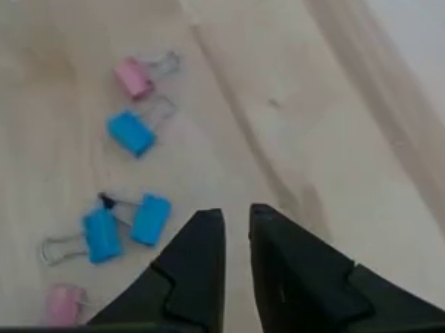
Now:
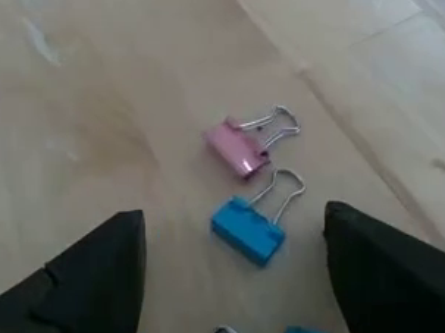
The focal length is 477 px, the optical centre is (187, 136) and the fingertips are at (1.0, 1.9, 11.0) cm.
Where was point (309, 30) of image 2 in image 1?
out of view
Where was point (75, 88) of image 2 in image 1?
[22, 19]
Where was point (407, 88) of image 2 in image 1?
[266, 47]
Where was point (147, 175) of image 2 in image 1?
[69, 89]
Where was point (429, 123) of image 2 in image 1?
[274, 75]
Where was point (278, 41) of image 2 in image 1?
out of view
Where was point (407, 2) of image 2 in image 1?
out of view
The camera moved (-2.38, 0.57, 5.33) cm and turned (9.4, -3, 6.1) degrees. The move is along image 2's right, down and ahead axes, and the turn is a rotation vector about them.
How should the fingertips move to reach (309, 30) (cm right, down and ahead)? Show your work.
Same point in image 1: out of view, so can't triangulate
Depth ~ 14.4 cm
Right of the camera = (x - centre x) * depth / focal length = (309 - 187) * 14.4 / 477 = 3.7 cm
Down from the camera = (y - centre y) * depth / focal length = (30 - 136) * 14.4 / 477 = -3.2 cm
Offset = (right, down, depth) - fingertips = (3.7, -3.2, 14.4) - (1.0, 1.9, 11.0) = (2.7, -5.1, 3.4) cm
Is that point where the fingertips would close? no
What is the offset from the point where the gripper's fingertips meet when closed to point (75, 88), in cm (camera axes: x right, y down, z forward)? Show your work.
Same point in image 1: (22, 19)
Lens distortion: small
With the camera's turn undone = (22, 19) rotated by (-9.4, 3, -6.1) degrees = (46, 117)
Disparity in x = 46 - 75 = -29 px
Pixels from centre = 46 - 187 = -141 px
Depth = (focal length * move right - pixels from centre * move ahead) / disparity = (477 * (-2.38) - (-141) * 5.33) / (-29) = (-1135.26 - (-751.53)) / (-29) = -383.73 / (-29) = 13.2 cm
Right of the camera = (x - centre x) * depth / focal length = (75 - 187) * 13.2 / 477 = -3.1 cm
Down from the camera = (y - centre y) * depth / focal length = (88 - 136) * 13.2 / 477 = -1.3 cm
Offset = (right, down, depth) - fingertips = (-3.1, -1.3, 13.2) - (1.0, 1.9, 11.0) = (-4.1, -3.2, 2.2) cm
Is that point where the fingertips would close? no
